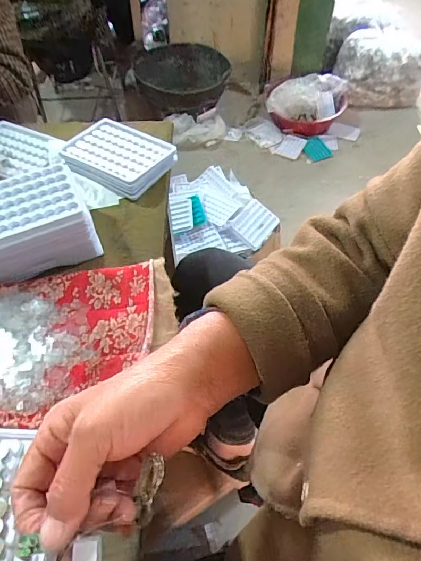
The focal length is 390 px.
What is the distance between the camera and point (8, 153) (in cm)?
54.1

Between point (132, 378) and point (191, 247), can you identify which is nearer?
point (132, 378)

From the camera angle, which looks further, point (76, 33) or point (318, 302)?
point (76, 33)

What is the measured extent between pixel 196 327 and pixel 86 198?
0.310m

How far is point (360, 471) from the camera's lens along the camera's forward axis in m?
0.206

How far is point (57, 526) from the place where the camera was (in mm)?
200

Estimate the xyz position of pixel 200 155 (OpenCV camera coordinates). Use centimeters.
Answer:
(-4.4, -53.1, 168.2)

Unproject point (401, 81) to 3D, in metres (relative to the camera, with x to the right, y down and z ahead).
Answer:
(0.827, -0.864, 1.714)

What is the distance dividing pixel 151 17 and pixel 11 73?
1849 mm

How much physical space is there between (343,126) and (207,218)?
3.600 feet

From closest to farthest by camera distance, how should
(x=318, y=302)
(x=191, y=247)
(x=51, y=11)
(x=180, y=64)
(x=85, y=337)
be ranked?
1. (x=318, y=302)
2. (x=85, y=337)
3. (x=191, y=247)
4. (x=51, y=11)
5. (x=180, y=64)

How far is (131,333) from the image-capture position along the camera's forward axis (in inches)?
14.64

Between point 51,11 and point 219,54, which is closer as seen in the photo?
point 51,11

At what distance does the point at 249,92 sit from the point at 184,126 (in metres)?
0.473

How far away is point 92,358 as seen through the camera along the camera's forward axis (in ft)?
1.179

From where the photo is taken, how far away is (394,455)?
8.10 inches

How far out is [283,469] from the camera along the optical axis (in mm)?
347

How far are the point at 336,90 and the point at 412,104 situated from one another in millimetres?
367

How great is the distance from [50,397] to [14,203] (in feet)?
0.656

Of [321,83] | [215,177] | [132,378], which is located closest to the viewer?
[132,378]

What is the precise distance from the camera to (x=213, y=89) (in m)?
1.693

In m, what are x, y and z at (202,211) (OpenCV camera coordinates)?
(-0.020, -0.169, 0.963)

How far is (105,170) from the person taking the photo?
0.485 m
